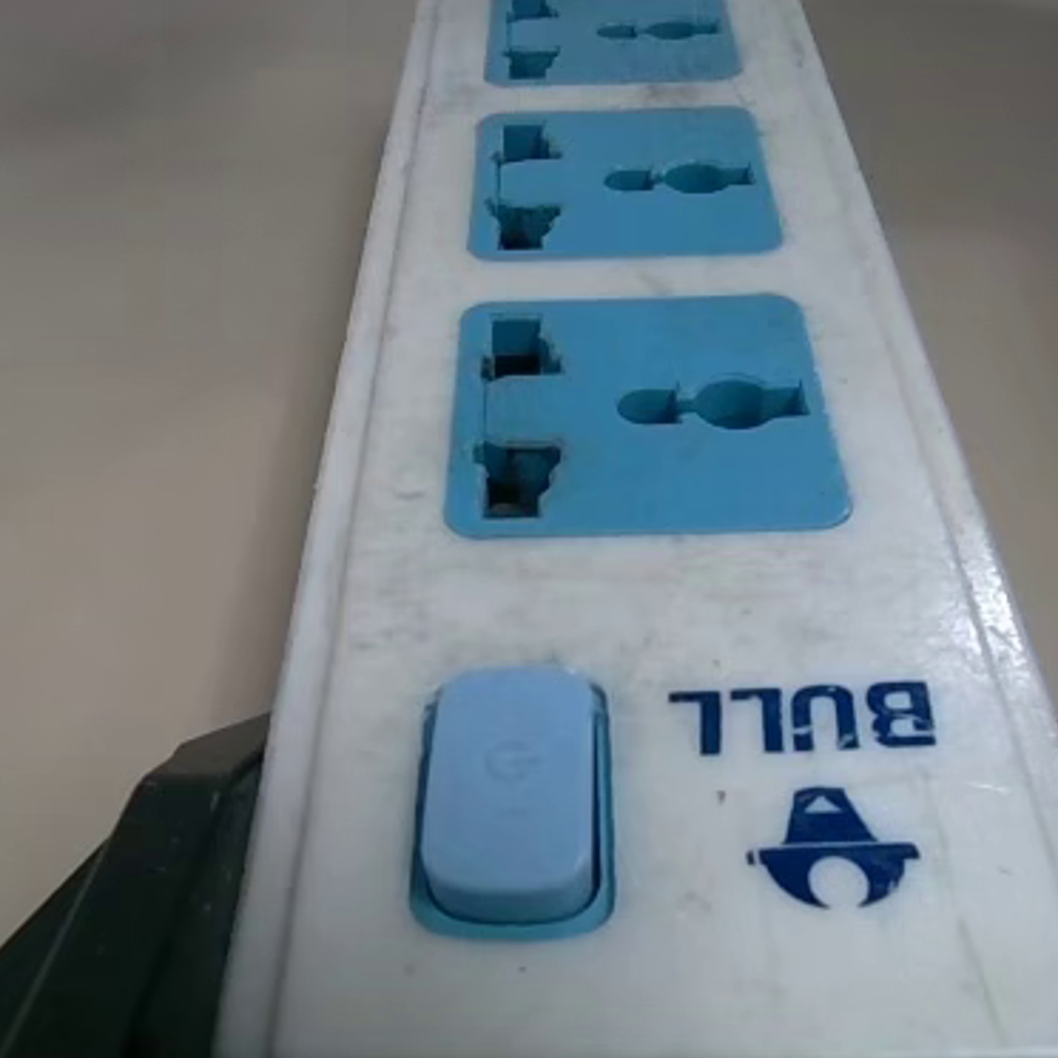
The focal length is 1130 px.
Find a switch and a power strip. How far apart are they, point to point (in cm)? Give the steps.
Switch: at (507, 846), depth ≈ 6.7 cm
Power strip: at (678, 885), depth ≈ 6.8 cm
Difference across the image ≈ 1.1 cm
Depth difference = 6.8 − 6.7 = 0.1 cm
Straight-line distance = √(difference across the image² + depth difference²) = √(1.1² + 0.1²) = 1.1 cm
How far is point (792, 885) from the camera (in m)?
0.068
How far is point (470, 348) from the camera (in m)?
0.104
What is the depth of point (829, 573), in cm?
8.3
